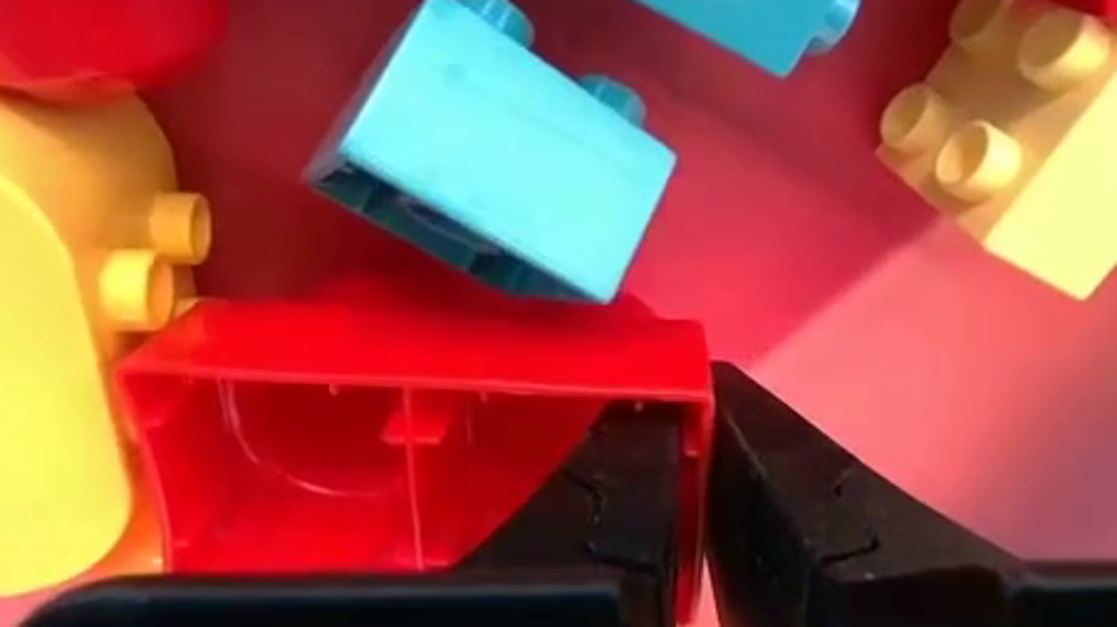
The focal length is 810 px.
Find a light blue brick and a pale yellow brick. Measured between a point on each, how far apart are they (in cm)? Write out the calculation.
Light blue brick: pixel (494, 144), depth ~ 8.0 cm
Pale yellow brick: pixel (1073, 125), depth ~ 9.1 cm
Difference across the image ~ 6.4 cm
Depth difference = 9.1 - 8.0 = 1.1 cm
Distance = sqrt(difference across the image**2 + depth difference**2) = sqrt(6.4**2 + 1.1**2) = 6.5 cm
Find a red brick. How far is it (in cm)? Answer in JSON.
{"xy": [404, 437], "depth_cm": 8.7}
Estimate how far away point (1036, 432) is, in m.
0.158
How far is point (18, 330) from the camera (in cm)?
8.2
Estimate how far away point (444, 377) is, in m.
0.085
